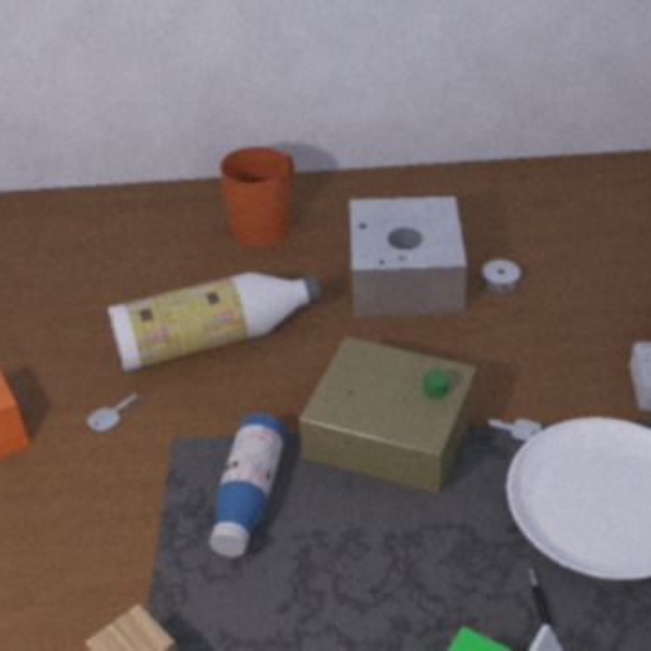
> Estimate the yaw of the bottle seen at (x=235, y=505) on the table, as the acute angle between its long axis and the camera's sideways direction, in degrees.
80
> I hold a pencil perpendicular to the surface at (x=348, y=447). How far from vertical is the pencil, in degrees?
90
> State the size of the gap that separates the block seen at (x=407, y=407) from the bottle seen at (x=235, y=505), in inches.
0.7
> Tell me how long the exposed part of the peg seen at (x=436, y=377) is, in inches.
0.6
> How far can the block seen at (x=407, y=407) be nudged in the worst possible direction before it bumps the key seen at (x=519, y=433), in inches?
0.8
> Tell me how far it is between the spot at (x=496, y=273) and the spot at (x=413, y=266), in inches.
4.7
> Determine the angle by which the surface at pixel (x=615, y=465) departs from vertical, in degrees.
90
